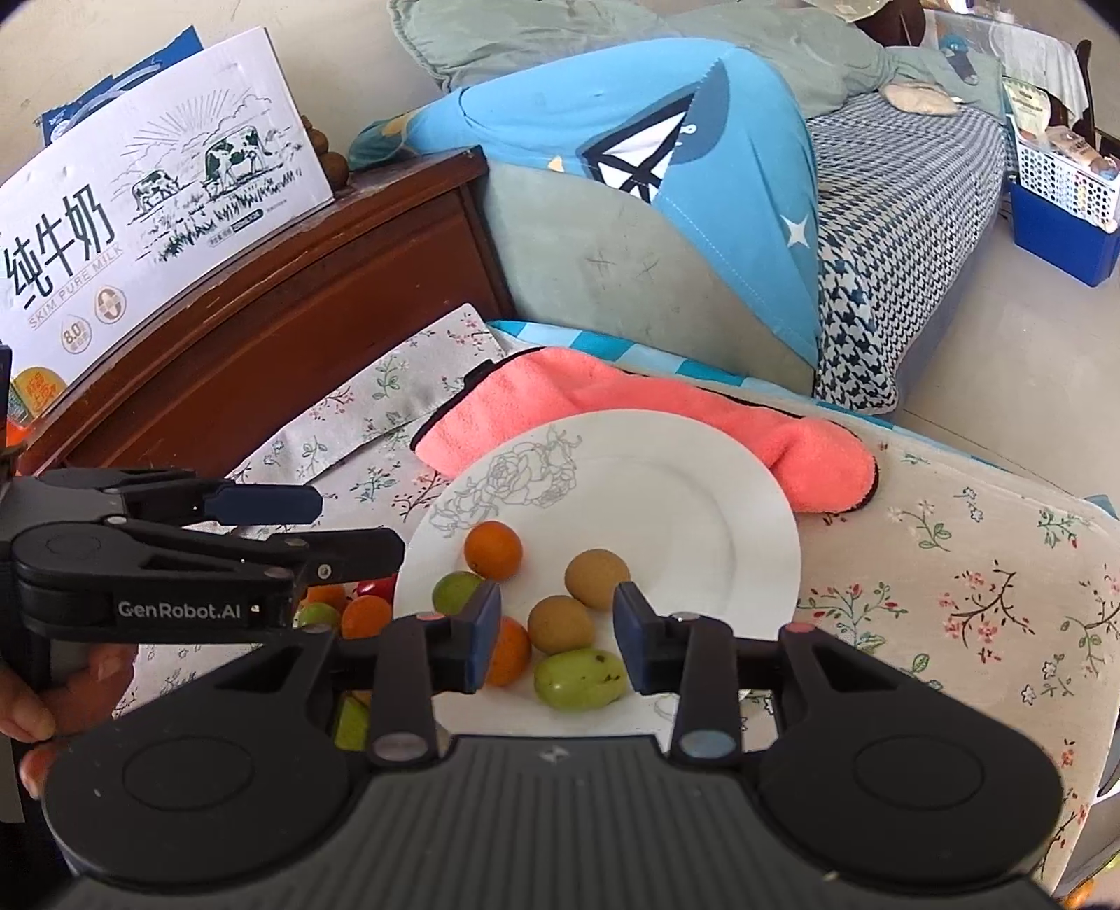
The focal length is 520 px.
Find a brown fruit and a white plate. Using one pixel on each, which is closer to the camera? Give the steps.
Brown fruit: at (561, 624), depth: about 21.3 cm
White plate: at (698, 519), depth: about 25.4 cm
Depths: 21.3 < 25.4
Closer to the camera: brown fruit
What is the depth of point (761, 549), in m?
0.223
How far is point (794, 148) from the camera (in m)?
0.241
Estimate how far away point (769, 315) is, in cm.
31.3
